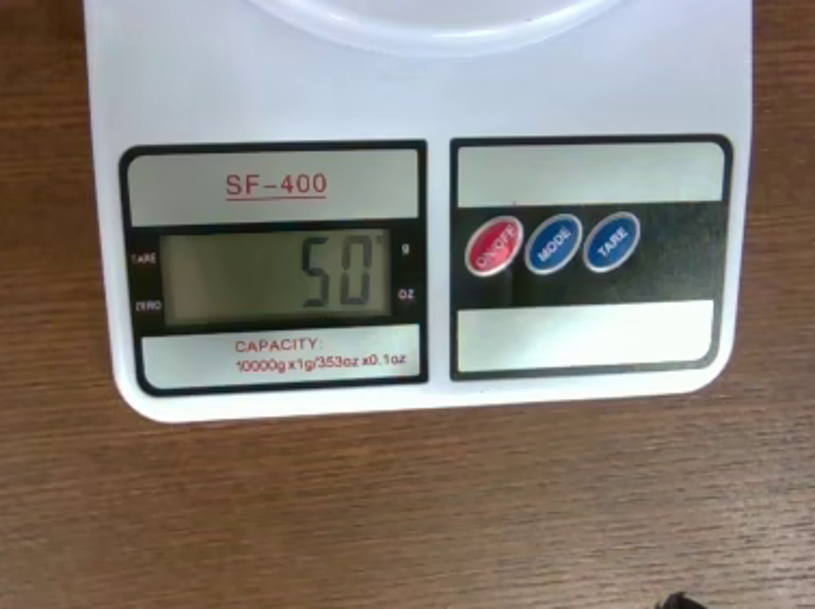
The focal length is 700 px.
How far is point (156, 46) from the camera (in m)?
0.15
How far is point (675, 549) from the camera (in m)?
0.19
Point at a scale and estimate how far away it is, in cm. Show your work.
Position in the image: (422, 176)
Opposite edges: (100, 207), (744, 207)
Size in pixels = 744 - 100 = 644 px
True size ≈ 15.2 cm
Depth = focal length · true size / size in pixels = 700 · 15.2 / 644 = 16.5 cm
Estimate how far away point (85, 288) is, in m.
0.17
